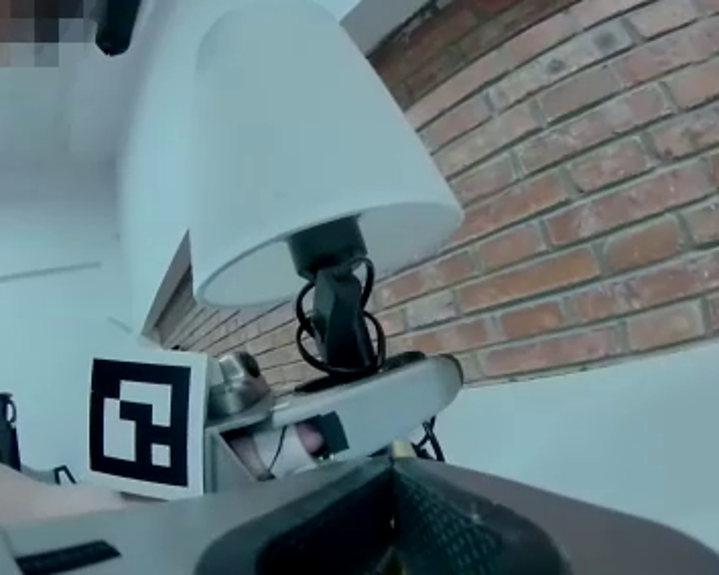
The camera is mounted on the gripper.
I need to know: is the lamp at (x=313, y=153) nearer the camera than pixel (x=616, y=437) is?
Yep.
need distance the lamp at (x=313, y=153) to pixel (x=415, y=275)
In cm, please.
~47.8 centimeters.
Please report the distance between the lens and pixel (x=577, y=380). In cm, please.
~36.8 centimeters.
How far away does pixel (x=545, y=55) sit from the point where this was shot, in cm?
~36.1 centimeters.
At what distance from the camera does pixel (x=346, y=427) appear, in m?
~0.151 meters.
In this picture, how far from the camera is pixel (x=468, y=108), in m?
~0.465 meters.
